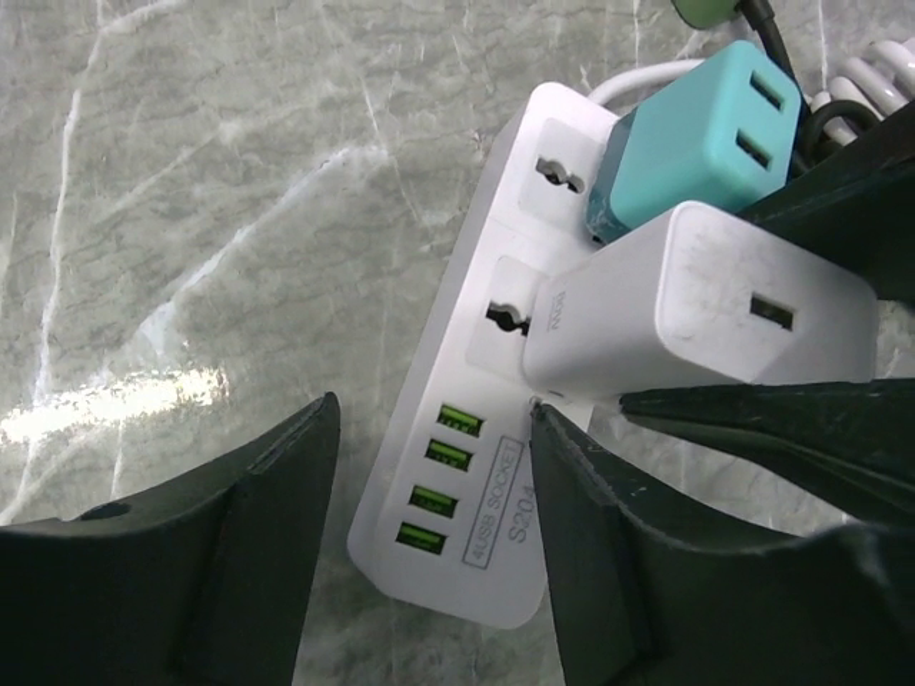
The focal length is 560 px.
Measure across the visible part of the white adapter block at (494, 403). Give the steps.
Real size ≈ 15.5 cm
Endpoints: (432, 607), (587, 100)
Size in pixels = √((587 − 432)² + (607 − 100)²) = 530 px
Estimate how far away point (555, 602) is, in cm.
11.2
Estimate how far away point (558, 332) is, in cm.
13.5
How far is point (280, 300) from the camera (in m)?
0.168
